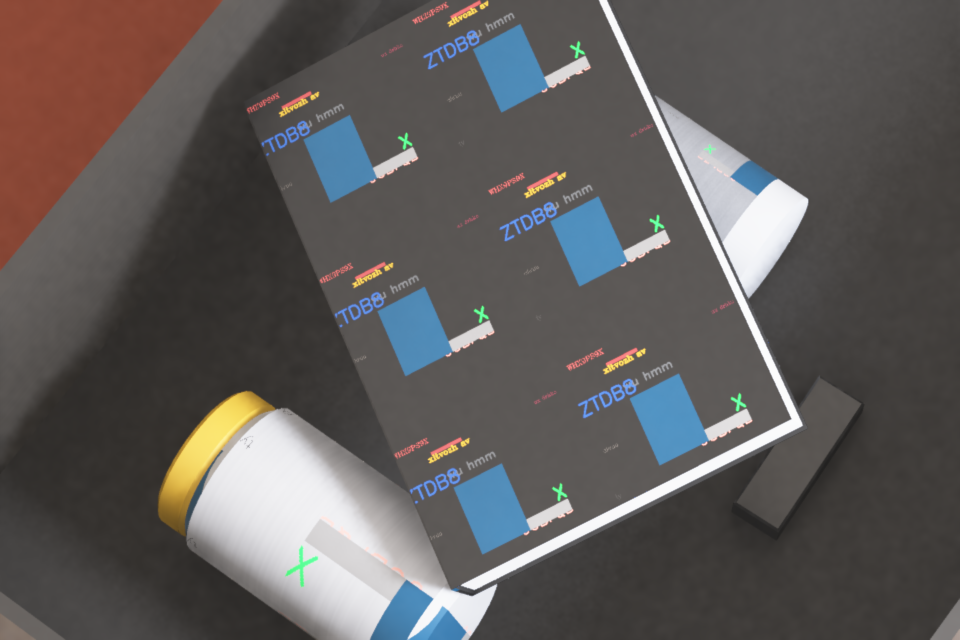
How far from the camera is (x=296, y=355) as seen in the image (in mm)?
1788

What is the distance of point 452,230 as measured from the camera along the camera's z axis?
165.2 centimetres

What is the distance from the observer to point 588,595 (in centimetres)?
175.2

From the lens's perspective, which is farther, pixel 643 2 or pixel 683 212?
pixel 643 2

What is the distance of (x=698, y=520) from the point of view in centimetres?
176.2

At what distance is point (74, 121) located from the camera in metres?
1.828

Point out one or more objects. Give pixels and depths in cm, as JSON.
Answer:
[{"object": "jar", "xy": [310, 529], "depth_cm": 166.2}]

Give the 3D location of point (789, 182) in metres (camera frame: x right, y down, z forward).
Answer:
(0.141, -0.063, 1.813)

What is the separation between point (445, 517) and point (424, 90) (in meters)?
0.180

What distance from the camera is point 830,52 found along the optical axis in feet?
6.013

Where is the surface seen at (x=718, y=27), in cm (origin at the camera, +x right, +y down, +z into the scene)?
(11.0, -13.5, 183.7)

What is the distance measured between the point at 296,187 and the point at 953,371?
31.9 centimetres

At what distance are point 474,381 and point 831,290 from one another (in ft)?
0.751

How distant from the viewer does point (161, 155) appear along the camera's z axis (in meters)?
1.694

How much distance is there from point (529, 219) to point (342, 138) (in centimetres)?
9.1

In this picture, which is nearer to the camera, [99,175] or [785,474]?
[99,175]

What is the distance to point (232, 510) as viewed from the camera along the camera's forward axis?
167.2 cm
